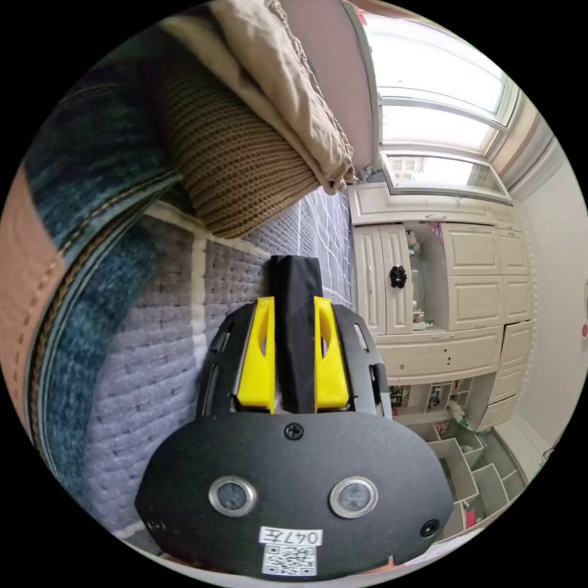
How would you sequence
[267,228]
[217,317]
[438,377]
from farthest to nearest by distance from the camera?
[438,377] > [267,228] > [217,317]

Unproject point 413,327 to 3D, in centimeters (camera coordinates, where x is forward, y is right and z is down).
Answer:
(224.0, 177.5, 42.7)

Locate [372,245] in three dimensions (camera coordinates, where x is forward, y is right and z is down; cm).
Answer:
(239.8, 114.9, -79.7)

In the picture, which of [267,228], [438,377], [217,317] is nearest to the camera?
[217,317]

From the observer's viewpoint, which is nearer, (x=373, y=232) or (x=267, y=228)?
(x=267, y=228)

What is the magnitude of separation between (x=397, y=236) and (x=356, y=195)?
37.45 inches

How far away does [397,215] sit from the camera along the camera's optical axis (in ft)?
7.014

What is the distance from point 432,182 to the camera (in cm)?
181.5

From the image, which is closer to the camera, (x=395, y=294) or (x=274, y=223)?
(x=274, y=223)

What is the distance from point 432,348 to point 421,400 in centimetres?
172.0

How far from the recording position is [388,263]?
2310 millimetres

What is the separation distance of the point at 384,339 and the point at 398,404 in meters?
2.003

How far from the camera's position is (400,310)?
7.320 feet

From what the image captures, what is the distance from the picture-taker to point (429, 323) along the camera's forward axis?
7.276ft

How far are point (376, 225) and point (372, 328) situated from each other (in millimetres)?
1556

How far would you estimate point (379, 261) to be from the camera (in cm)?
235.6

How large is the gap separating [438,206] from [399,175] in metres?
0.781

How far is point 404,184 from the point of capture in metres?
2.022

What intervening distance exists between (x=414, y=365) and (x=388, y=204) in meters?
2.463

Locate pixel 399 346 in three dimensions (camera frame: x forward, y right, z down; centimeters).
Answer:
(220.6, 151.0, 68.8)

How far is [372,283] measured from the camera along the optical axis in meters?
2.393

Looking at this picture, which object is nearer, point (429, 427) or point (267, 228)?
point (267, 228)

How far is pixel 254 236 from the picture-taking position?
0.909 feet
